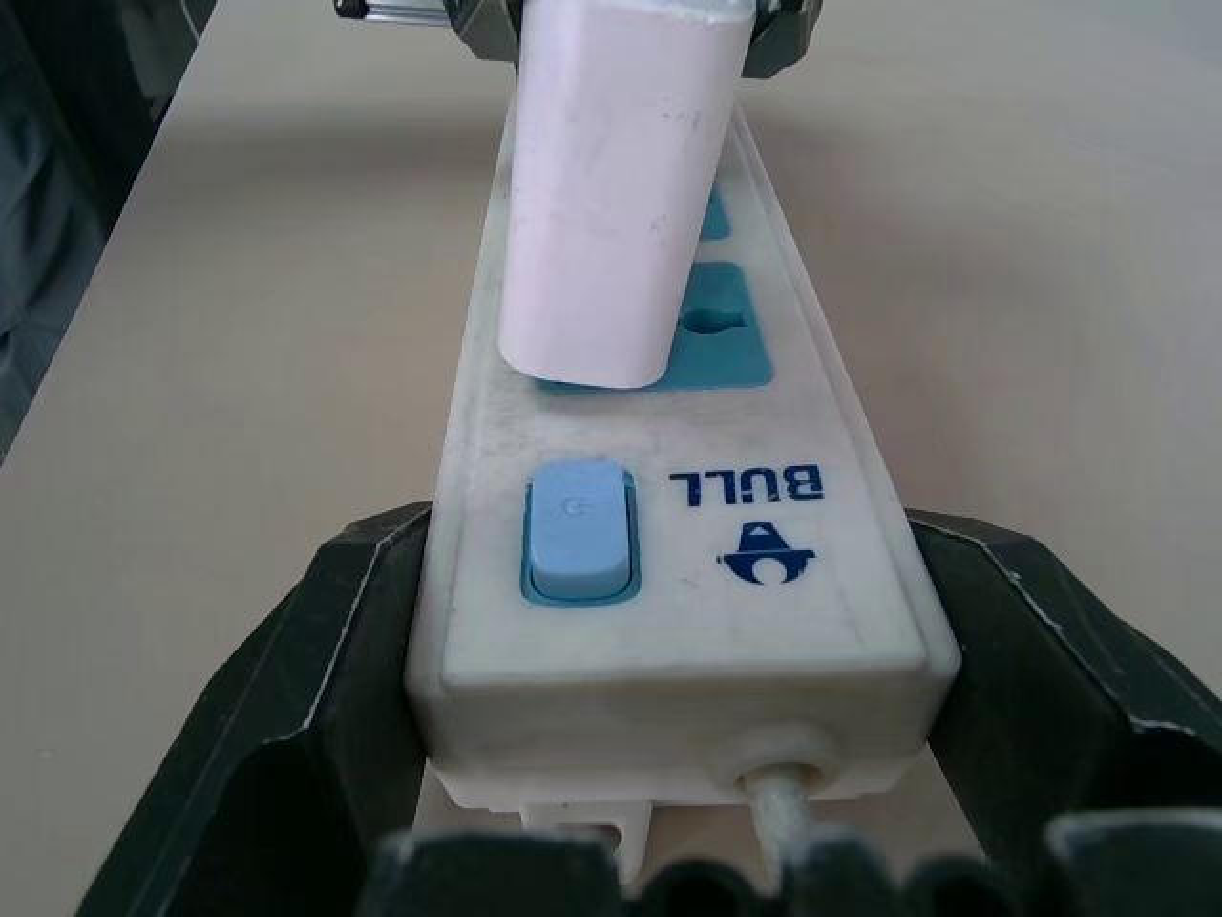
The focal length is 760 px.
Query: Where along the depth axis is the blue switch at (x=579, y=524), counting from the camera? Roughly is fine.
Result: 0.08 m
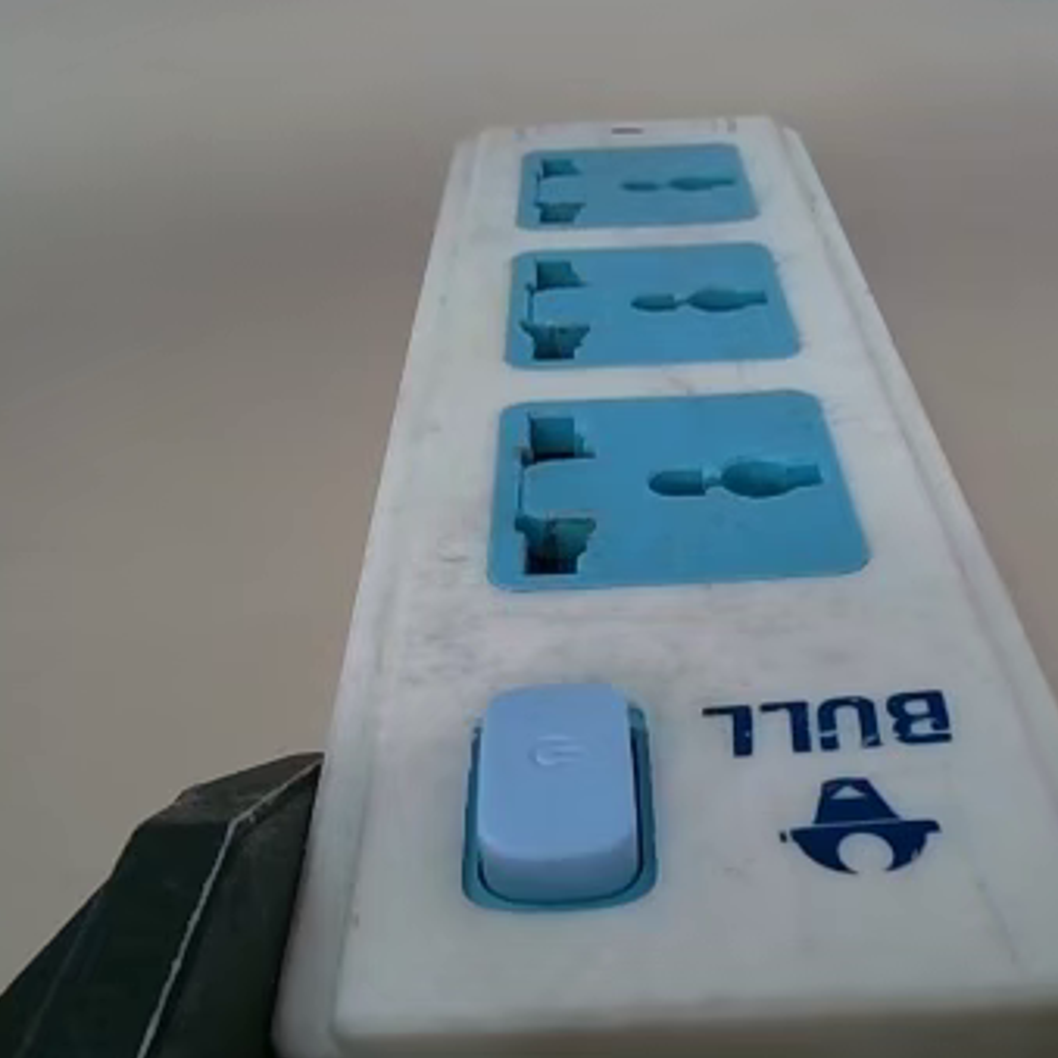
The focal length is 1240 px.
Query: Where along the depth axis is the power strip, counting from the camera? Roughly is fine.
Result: 0.08 m
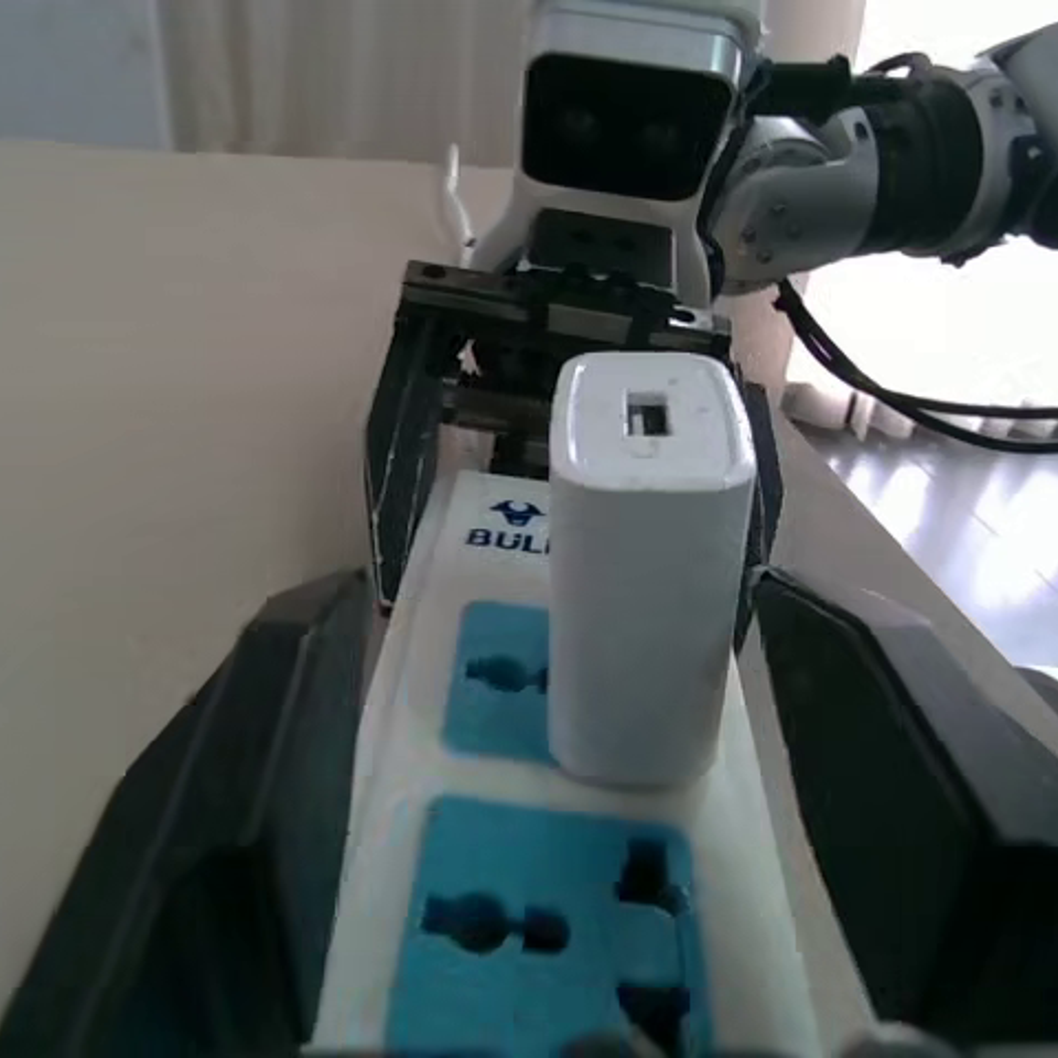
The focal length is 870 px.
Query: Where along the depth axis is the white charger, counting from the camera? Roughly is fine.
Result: 0.10 m
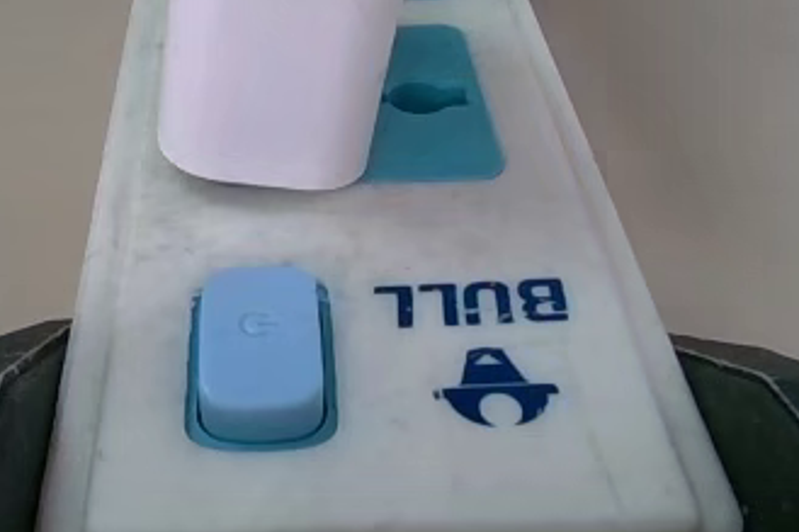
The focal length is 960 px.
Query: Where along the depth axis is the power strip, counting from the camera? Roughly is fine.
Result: 0.07 m
